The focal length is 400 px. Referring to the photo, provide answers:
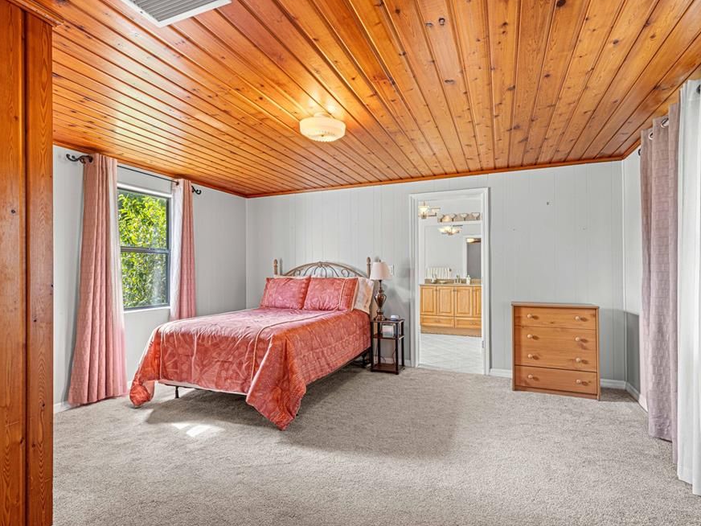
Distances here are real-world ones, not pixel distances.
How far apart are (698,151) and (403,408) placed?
2685 mm

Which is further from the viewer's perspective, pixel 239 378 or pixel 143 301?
pixel 143 301

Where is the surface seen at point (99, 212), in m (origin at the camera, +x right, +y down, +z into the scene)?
(-2.29, -0.46, 3.67)

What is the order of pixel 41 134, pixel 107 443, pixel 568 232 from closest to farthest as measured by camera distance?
pixel 41 134 → pixel 107 443 → pixel 568 232

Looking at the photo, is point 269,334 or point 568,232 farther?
point 568,232

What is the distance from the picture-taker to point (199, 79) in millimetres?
2282

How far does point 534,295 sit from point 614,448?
197 cm

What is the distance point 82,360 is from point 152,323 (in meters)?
0.93

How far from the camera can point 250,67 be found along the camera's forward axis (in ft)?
7.07

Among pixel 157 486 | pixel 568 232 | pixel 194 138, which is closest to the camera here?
pixel 157 486

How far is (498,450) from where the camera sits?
2.65m

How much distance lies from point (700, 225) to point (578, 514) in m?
1.62

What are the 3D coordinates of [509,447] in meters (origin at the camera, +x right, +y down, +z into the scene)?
(1.07, 1.24, 2.70)

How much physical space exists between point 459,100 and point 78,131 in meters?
2.90

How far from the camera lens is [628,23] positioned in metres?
1.75

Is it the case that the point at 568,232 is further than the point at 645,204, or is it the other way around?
the point at 568,232

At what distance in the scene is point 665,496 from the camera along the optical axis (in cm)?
210

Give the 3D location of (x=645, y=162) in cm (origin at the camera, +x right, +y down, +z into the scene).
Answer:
(229, -79, 310)

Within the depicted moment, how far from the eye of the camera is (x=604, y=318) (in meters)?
4.13

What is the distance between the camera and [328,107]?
2.69 meters

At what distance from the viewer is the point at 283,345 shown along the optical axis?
3.12 m

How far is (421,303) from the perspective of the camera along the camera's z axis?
24.9 ft

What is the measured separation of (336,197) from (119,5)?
12.6ft
